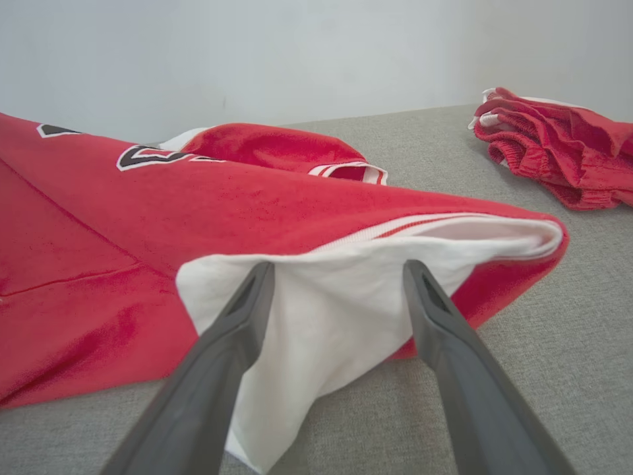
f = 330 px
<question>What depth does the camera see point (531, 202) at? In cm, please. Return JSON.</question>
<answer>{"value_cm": 23.2}</answer>
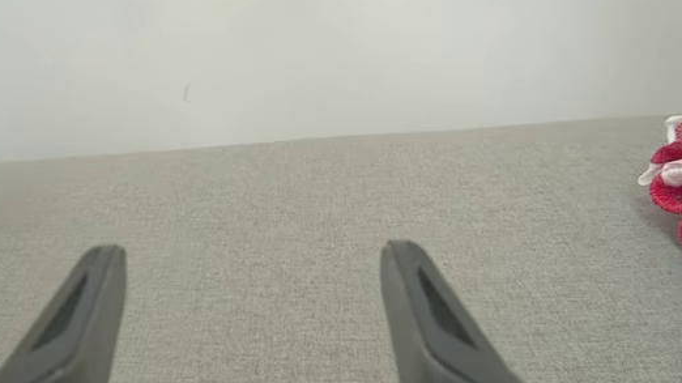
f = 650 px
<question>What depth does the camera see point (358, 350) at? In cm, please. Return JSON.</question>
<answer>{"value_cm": 26.9}</answer>
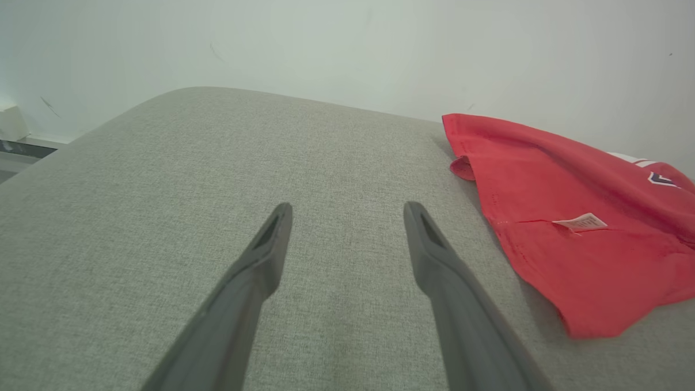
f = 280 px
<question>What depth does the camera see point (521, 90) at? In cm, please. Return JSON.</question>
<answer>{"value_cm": 62.1}</answer>
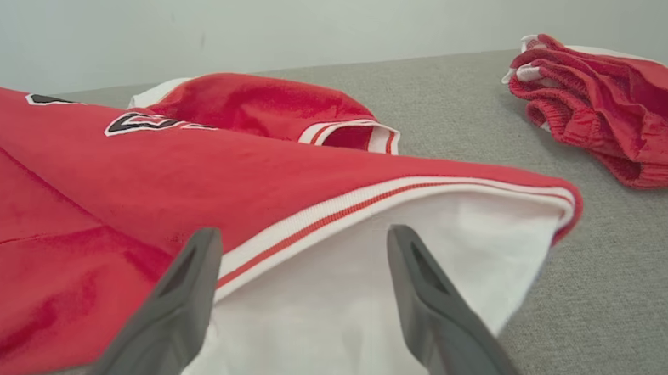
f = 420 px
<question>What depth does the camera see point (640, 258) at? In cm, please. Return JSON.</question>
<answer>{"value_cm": 21.2}</answer>
